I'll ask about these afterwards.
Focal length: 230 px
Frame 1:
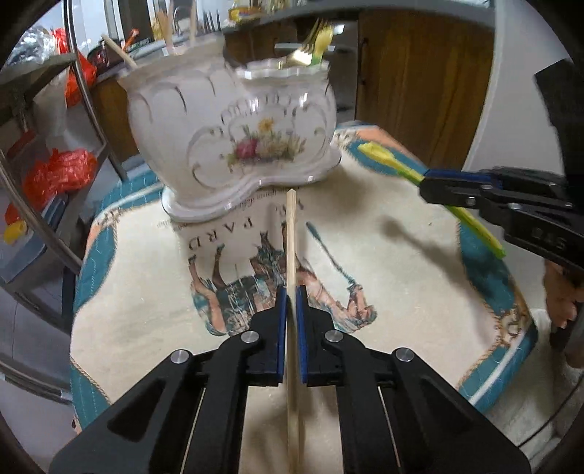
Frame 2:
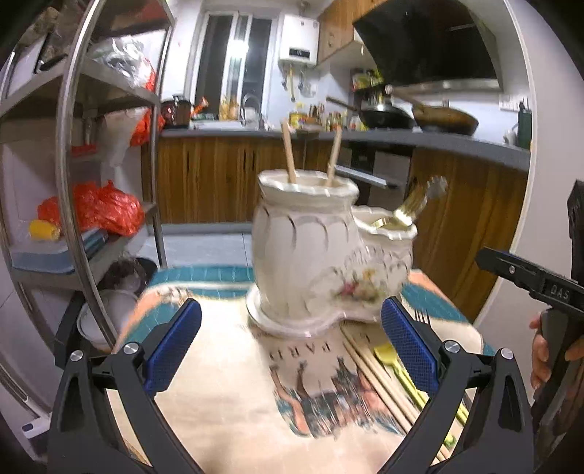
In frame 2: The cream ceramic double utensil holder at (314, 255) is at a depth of 17cm.
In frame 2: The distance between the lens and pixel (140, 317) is 21cm.
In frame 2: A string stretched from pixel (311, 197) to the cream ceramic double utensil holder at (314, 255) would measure 4cm.
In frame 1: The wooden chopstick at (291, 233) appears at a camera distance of 16cm.
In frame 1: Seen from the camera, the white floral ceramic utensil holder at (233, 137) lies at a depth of 15cm.
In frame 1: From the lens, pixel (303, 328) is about 9cm away.
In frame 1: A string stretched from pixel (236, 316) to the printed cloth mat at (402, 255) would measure 13cm.
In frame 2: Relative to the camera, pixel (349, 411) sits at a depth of 14cm.
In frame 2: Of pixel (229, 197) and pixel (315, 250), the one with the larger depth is pixel (229, 197).
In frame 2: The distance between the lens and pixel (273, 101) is 182cm.
